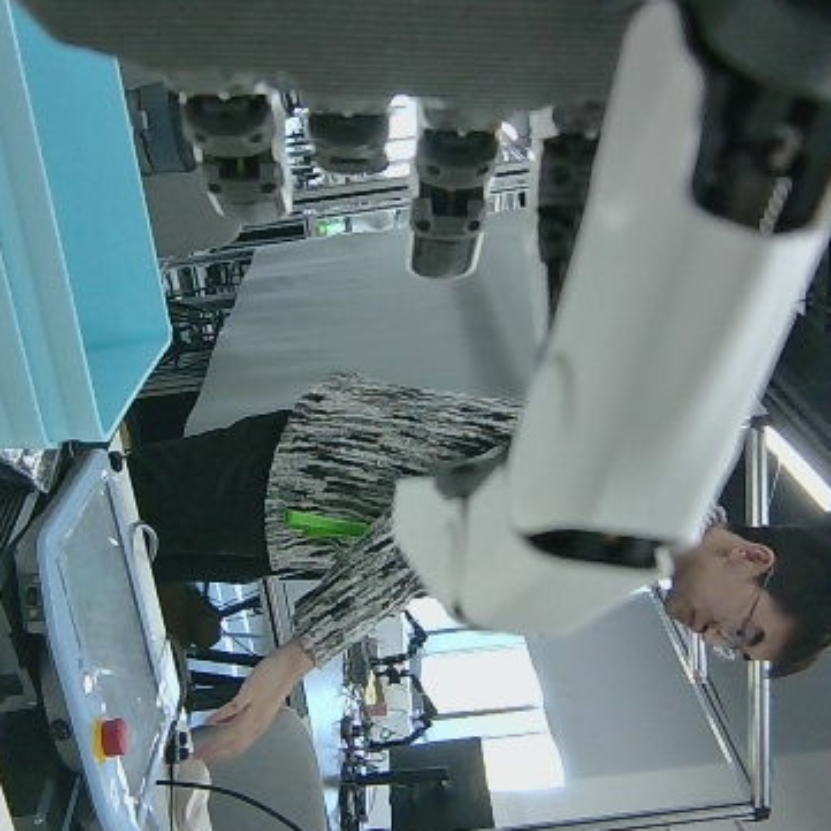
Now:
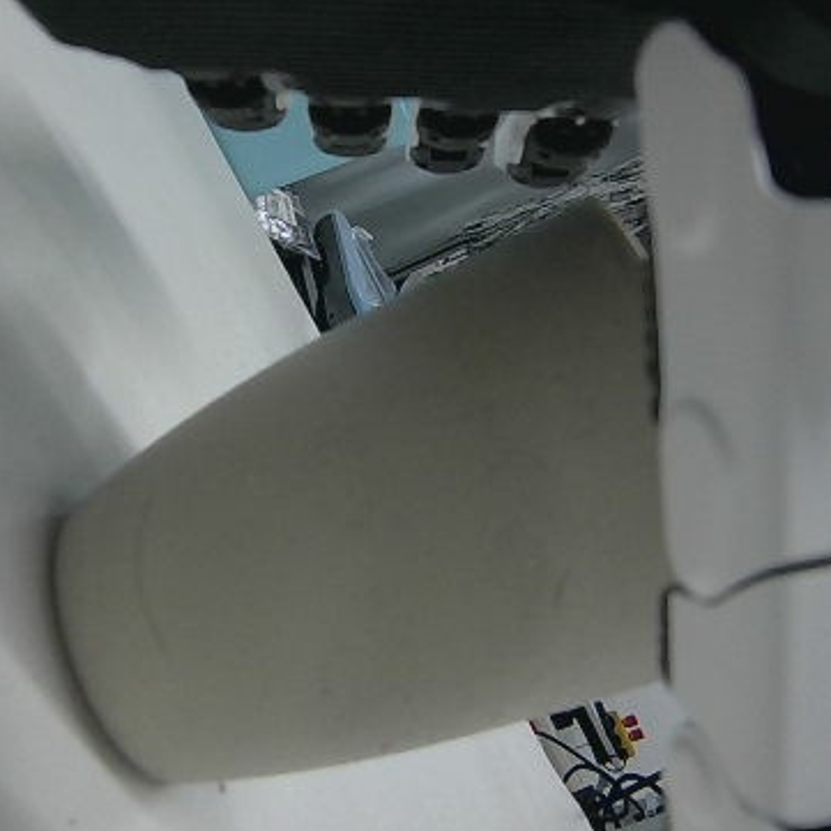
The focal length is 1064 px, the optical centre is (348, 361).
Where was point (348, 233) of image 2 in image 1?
[98, 471]
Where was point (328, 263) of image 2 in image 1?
[54, 496]
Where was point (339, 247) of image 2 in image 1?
[72, 484]
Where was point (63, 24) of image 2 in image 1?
on the gripper
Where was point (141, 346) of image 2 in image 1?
out of view
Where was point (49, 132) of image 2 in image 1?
out of view
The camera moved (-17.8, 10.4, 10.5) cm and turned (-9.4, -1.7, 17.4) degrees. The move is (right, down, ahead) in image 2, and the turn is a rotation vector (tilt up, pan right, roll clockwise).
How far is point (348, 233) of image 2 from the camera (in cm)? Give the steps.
Same point in image 1: (98, 471)
Lens distortion: small
Corrected for the turn = (98, 471) rotated by (9.4, 1.7, -17.4) degrees = (150, 362)
Shift in x = 150 - 348 = -198 px
Pixels from centre = 150 - 348 = -198 px
Depth = (focal length * move right - pixels from centre * move ahead) / shift = (1064 * (-17.8) - (-198) * 10.5) / (-198) = (-18939.2 - (-2079)) / (-198) = -16860.2 / (-198) = 85.2 cm
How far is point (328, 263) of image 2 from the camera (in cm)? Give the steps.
Same point in image 1: (54, 496)
Lens distortion: small
Corrected for the turn = (54, 496) rotated by (9.4, 1.7, -17.4) degrees = (118, 398)
Shift in x = 118 - 328 = -210 px
Pixels from centre = 118 - 348 = -230 px
Depth = (focal length * move right - pixels from centre * move ahead) / shift = (1064 * (-17.8) - (-230) * 10.5) / (-210) = (-18939.2 - (-2415)) / (-210) = -16524.2 / (-210) = 78.7 cm
